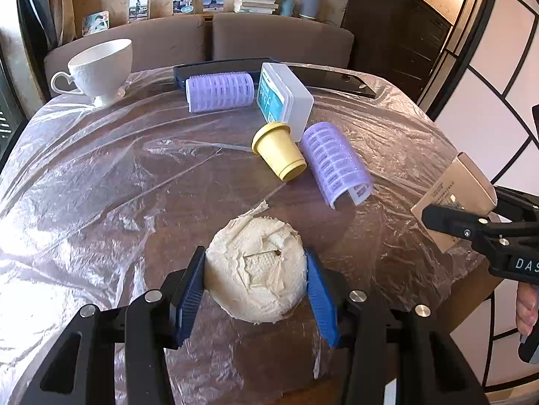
**Find the yellow cup. Give the pixel, then the depth in mm.**
(x=280, y=151), 165 mm

**Where in the image do you see a white box, and how far from the camera (in mm)?**
(x=286, y=98), 169 mm

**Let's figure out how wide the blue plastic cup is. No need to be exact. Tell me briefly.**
I can't see the blue plastic cup here.

